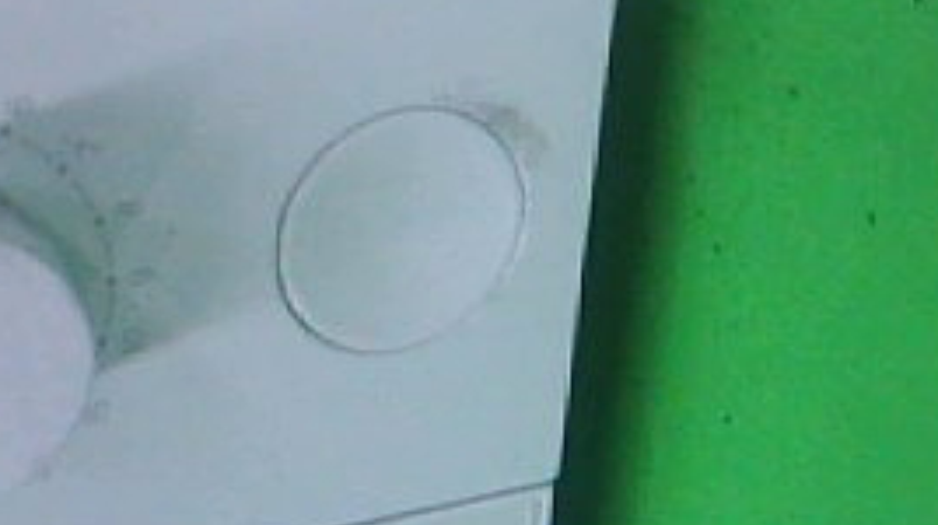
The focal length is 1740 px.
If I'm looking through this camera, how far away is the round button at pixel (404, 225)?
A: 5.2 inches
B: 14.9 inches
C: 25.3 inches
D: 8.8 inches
D

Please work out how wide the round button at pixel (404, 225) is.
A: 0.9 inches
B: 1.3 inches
B

